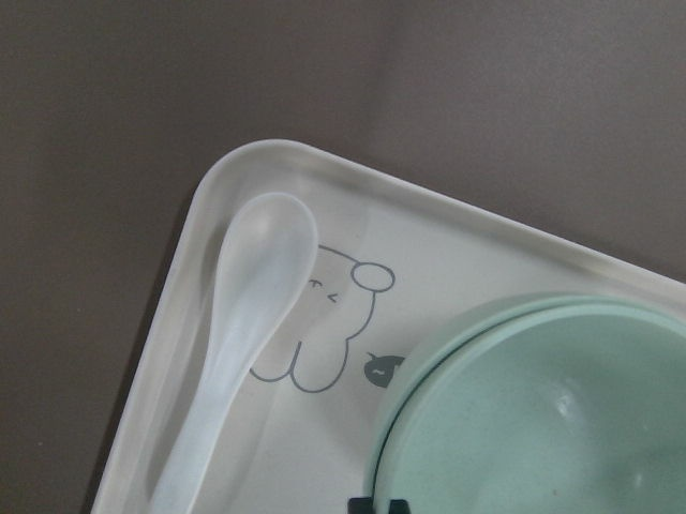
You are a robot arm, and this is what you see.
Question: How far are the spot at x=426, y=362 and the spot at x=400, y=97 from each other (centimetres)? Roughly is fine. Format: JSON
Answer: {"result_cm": 11}

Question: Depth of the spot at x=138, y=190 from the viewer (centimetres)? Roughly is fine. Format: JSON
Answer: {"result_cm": 20}

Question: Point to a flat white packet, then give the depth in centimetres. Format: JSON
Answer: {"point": null, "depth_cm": null}

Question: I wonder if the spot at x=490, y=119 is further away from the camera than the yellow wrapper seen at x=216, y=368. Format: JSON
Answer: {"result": null}

